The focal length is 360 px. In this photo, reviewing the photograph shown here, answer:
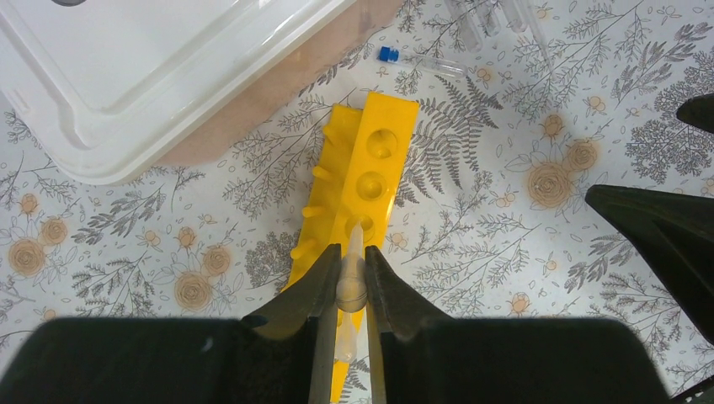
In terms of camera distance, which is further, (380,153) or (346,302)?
(380,153)

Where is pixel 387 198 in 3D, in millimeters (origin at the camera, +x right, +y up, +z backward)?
(21, 6, -263)

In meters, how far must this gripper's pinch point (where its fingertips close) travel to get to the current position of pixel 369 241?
0.115

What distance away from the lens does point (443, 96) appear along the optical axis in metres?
0.348

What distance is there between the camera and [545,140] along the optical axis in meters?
0.344

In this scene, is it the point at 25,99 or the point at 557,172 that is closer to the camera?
the point at 25,99

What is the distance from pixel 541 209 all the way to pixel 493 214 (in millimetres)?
46

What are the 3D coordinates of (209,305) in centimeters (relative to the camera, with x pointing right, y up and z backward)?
(-15.2, -10.1, -36.6)

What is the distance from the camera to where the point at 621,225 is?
16.4 centimetres

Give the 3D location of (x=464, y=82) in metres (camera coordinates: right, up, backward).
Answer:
(0.101, 0.119, -0.347)

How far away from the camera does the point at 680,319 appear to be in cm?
34.0

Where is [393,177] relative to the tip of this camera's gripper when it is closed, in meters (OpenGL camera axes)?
(0.027, 0.040, -0.113)

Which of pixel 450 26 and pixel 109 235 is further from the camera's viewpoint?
pixel 109 235

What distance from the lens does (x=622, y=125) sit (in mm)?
339

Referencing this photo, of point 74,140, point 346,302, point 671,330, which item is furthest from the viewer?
point 671,330

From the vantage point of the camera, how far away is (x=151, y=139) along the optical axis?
0.690 feet

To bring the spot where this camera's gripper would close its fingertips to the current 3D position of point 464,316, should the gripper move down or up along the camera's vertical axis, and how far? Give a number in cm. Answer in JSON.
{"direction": "down", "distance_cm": 8.9}

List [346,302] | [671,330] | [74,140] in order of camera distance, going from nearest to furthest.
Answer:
[346,302] < [74,140] < [671,330]

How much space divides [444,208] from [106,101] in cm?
27.8

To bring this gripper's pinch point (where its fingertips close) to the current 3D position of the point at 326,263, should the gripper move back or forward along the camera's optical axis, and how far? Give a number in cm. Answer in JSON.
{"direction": "back", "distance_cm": 3.1}

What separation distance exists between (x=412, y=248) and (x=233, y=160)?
19.7 cm

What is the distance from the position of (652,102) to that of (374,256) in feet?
1.187

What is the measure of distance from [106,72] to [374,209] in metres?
0.185

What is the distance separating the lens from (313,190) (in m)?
0.323

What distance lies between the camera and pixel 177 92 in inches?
8.15

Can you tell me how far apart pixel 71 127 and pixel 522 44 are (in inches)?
14.45

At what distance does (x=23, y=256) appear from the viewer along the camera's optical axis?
1.233ft
